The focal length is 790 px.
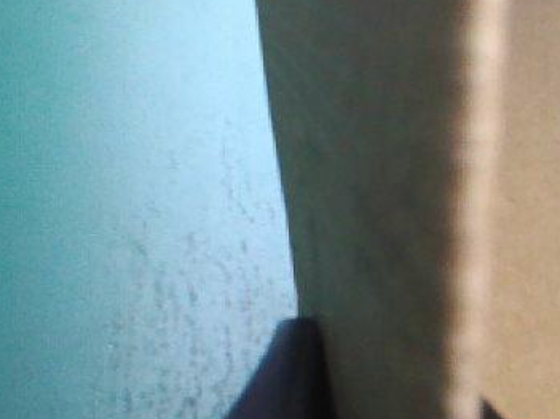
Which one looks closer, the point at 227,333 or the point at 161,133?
the point at 227,333

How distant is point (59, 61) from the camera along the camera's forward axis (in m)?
0.46

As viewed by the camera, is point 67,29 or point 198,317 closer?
point 198,317

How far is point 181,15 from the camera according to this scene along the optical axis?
1.594 feet

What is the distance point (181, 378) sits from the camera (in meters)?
0.39

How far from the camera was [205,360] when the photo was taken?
389 millimetres

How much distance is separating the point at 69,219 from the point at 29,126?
0.200ft

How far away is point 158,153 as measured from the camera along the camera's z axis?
0.44m

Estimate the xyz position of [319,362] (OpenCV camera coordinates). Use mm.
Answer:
(5, 20, 106)

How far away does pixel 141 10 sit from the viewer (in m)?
0.48

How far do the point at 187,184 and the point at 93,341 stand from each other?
9.6 centimetres

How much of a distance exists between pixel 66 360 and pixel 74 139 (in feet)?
0.40

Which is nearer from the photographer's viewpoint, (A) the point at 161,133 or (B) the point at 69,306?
(B) the point at 69,306

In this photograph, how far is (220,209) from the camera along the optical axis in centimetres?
42.8

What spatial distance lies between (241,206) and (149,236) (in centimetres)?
5.1

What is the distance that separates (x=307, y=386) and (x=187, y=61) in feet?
1.29

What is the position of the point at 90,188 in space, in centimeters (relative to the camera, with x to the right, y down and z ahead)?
(-9.9, -1.1, 42.5)

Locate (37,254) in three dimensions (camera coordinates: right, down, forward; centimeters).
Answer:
(-11.9, 2.2, 40.6)

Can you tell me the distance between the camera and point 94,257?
0.41 metres

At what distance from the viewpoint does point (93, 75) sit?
0.46 meters

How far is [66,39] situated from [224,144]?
4.44 inches
